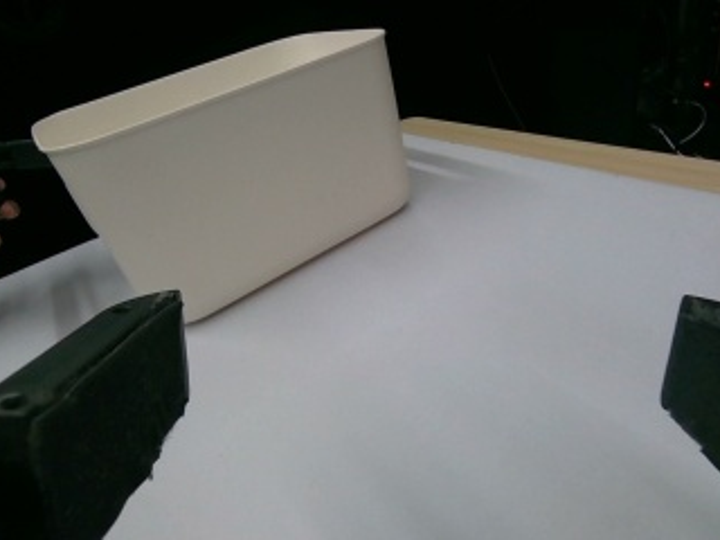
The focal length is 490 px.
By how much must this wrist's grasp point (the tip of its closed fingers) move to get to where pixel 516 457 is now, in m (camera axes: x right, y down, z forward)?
(0.058, 0.078, 0.106)

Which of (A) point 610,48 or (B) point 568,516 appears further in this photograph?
(A) point 610,48

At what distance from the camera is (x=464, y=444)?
23.1 centimetres

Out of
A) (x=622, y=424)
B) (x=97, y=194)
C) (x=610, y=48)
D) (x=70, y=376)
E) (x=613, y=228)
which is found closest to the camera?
(x=70, y=376)

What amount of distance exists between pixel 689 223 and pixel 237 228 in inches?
12.33

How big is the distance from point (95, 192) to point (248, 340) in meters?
0.13

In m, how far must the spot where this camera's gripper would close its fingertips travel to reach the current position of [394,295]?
0.23

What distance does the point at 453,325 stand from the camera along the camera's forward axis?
0.30 metres

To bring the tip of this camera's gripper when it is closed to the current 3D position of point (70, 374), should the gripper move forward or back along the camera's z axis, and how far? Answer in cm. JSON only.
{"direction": "back", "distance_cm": 4.9}

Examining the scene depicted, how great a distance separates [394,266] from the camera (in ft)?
1.22

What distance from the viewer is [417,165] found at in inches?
20.58

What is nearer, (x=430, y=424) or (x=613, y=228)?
(x=430, y=424)

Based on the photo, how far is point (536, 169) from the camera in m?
0.45

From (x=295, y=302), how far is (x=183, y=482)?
0.479 feet

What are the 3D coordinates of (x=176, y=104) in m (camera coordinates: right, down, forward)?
(-0.172, -0.155, 0.462)

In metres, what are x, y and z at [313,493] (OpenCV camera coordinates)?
(-0.021, 0.105, 0.230)

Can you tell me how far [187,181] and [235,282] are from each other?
83 millimetres

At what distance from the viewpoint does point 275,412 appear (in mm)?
278

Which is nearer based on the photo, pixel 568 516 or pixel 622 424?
pixel 568 516

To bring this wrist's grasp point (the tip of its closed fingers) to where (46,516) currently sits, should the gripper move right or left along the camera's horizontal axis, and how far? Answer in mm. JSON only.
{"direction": "left", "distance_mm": 49}

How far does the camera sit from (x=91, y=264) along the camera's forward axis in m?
0.51

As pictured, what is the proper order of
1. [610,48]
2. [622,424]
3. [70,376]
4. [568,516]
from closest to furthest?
1. [70,376]
2. [568,516]
3. [622,424]
4. [610,48]

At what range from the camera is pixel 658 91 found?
56.46 inches

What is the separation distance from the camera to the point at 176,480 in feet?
0.84

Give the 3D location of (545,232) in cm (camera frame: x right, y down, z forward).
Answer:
(13.9, -2.8, 36.2)

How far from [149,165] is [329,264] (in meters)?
0.15

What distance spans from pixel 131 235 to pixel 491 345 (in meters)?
0.23
